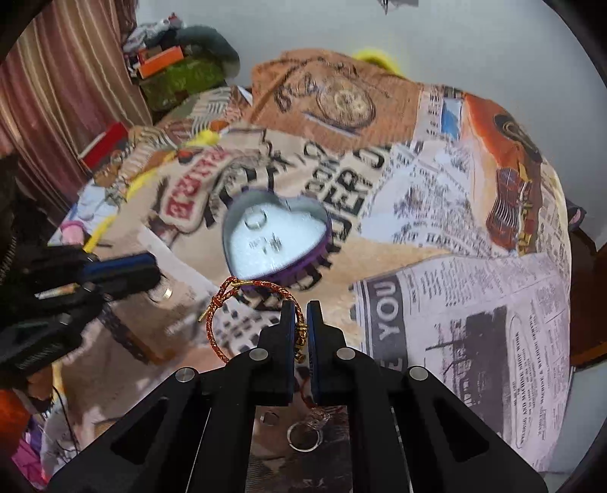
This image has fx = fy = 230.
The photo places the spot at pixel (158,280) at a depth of 13 cm.
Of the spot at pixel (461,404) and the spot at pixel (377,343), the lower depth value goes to the spot at pixel (461,404).
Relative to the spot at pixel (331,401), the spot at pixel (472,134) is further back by 29 cm.
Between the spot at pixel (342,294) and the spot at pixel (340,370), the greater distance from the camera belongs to the spot at pixel (342,294).
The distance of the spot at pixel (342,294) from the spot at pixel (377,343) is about 5 cm.
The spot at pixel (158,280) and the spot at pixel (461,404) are 16 cm apart.
